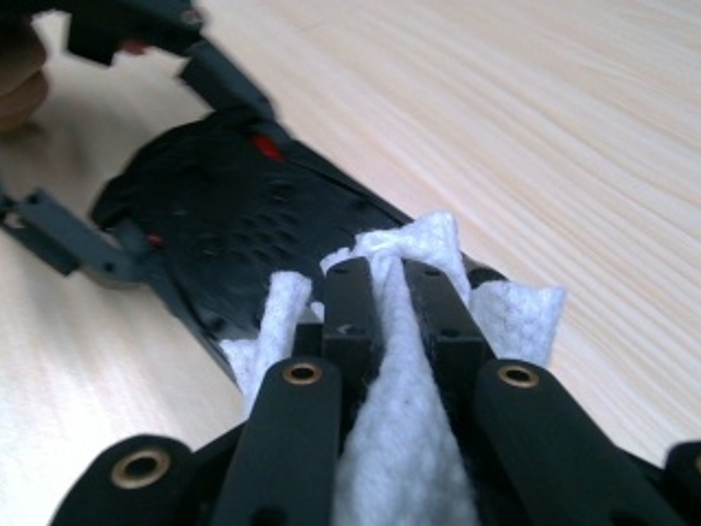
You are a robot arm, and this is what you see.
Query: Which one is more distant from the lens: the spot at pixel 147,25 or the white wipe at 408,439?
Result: the spot at pixel 147,25
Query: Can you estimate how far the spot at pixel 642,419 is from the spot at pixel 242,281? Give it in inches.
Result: 4.9in
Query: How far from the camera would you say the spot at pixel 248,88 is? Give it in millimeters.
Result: 172mm
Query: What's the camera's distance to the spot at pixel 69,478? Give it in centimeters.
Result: 12.6cm
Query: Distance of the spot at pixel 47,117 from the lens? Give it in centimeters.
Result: 21.8cm
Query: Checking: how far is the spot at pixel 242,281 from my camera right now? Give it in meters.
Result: 0.133m
